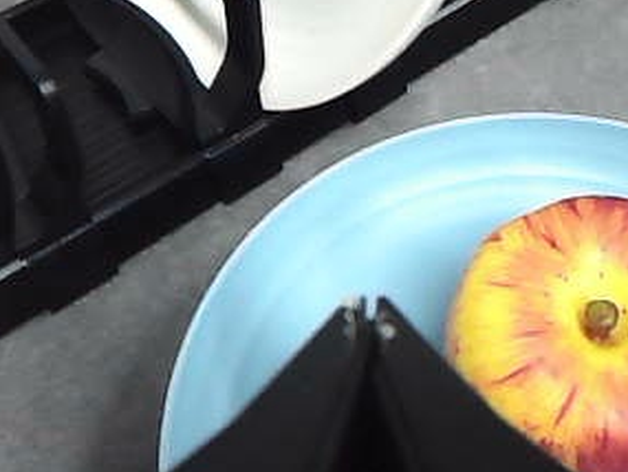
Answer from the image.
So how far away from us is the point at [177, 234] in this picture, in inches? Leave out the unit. 12.9
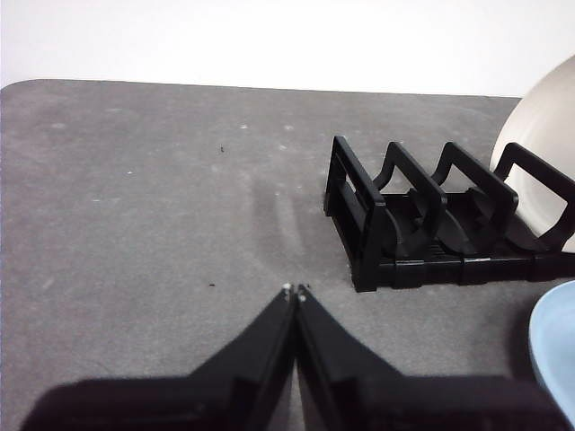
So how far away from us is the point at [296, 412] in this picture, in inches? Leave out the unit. 8.9
